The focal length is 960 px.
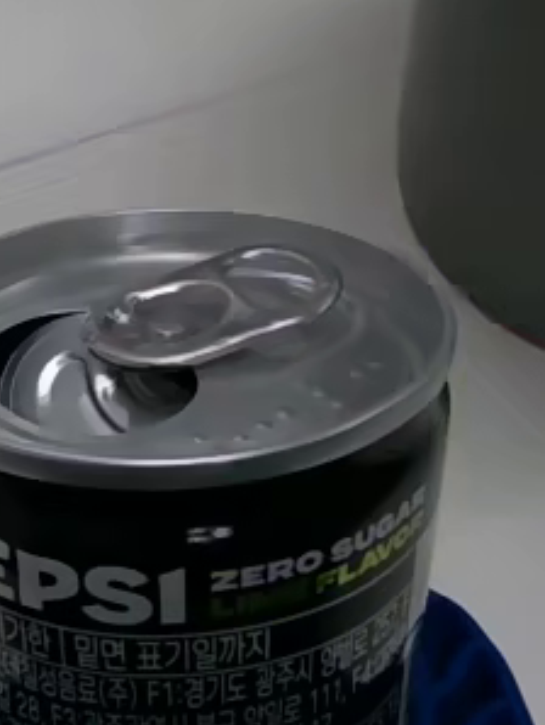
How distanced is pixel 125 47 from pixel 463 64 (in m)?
0.170

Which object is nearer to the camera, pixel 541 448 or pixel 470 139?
pixel 470 139

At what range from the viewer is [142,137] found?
0.343m

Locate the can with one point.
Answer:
(171, 480)

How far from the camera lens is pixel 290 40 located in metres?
0.372

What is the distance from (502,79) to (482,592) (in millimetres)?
134

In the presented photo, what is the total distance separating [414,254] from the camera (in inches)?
12.61

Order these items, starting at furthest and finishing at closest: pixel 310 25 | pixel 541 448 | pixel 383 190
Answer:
1. pixel 310 25
2. pixel 383 190
3. pixel 541 448

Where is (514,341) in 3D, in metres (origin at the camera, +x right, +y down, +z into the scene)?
(0.075, -0.007, 0.305)

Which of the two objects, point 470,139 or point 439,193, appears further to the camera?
point 439,193

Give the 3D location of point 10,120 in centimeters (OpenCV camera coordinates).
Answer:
(-9.7, -9.0, 34.4)

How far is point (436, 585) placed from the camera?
26.7 centimetres

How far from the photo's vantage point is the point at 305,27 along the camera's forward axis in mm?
376

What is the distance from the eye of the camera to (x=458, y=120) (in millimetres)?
258

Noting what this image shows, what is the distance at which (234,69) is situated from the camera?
36.3cm

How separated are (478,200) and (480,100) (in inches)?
1.33

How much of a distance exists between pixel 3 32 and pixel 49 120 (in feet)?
0.179

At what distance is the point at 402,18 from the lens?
1.253 feet
